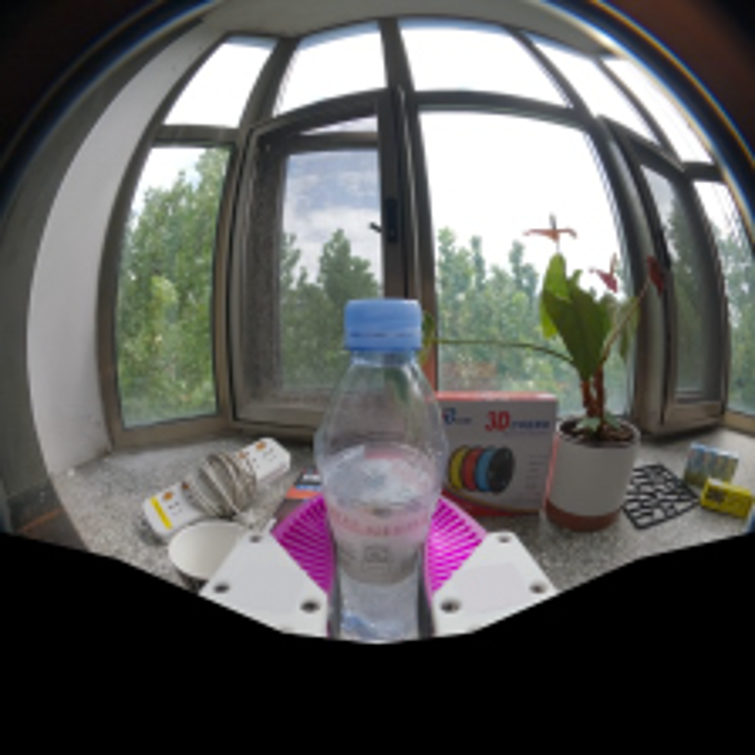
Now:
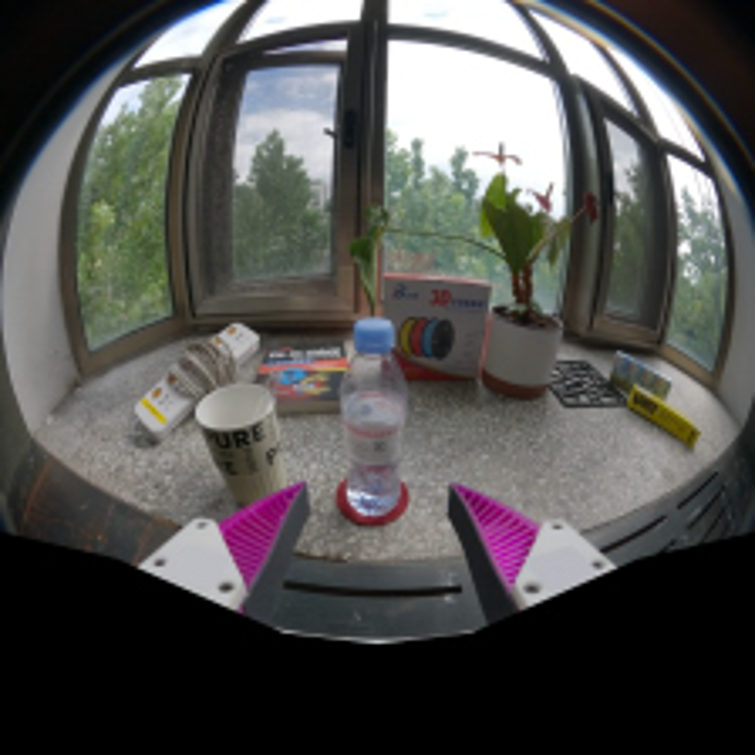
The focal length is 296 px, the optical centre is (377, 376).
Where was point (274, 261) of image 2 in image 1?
[321, 371]
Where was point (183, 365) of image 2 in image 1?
[200, 475]
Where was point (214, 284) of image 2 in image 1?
[257, 389]
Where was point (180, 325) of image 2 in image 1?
[222, 425]
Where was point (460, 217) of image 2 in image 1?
[523, 316]
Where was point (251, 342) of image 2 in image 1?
[281, 461]
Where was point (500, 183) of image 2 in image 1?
[558, 267]
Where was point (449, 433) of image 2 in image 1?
hidden
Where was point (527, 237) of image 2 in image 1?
[596, 331]
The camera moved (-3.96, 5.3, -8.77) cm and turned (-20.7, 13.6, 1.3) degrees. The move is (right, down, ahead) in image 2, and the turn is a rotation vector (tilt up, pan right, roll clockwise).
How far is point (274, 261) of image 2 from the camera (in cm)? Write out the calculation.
Same point in image 1: (321, 371)
Lens distortion: too large to triangulate
Depth by eye ≈ 79.4 cm
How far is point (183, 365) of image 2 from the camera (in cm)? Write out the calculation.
Same point in image 1: (200, 475)
Lens distortion: too large to triangulate
Depth by eye ≈ 45.6 cm
